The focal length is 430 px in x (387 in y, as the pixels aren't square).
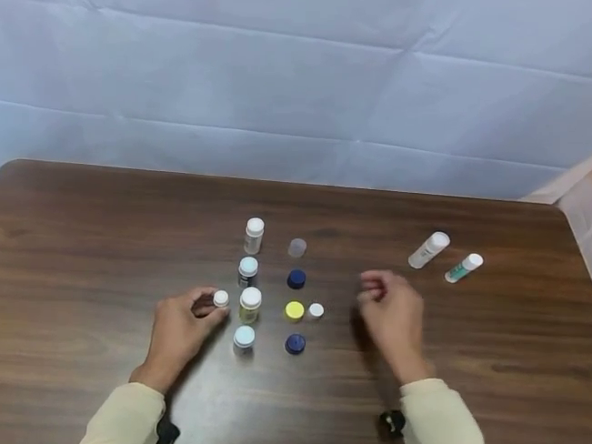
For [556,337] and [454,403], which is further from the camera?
[556,337]

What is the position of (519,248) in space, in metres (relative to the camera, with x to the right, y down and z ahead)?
(0.382, 0.047, 0.782)

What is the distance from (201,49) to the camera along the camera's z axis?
0.475 m

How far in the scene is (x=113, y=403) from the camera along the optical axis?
481 mm

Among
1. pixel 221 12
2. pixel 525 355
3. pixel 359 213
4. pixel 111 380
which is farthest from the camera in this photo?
pixel 359 213

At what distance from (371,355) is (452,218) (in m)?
0.327

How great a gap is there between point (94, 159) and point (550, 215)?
81.6cm

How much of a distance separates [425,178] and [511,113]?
21.2 cm

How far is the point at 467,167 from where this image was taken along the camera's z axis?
725mm

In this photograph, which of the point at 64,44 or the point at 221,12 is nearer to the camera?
the point at 221,12

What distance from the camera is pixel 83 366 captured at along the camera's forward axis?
58.6 cm

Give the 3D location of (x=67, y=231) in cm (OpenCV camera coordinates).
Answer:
(-37.8, 1.8, 69.8)

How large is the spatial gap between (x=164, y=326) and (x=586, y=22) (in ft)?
1.945

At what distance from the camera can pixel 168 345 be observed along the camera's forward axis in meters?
0.518

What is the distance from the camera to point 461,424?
464 mm

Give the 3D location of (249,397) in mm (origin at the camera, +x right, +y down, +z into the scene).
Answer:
(-61, 253, 587)

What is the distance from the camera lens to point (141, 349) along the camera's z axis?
1.966 ft

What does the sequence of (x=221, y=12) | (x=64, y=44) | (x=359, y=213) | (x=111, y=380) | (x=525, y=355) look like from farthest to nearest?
(x=359, y=213)
(x=525, y=355)
(x=111, y=380)
(x=64, y=44)
(x=221, y=12)

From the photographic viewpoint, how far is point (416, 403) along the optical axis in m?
0.476

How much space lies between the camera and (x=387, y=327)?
0.525 m

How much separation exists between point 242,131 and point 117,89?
0.616ft

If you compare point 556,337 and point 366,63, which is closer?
point 366,63

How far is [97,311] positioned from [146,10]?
0.448m
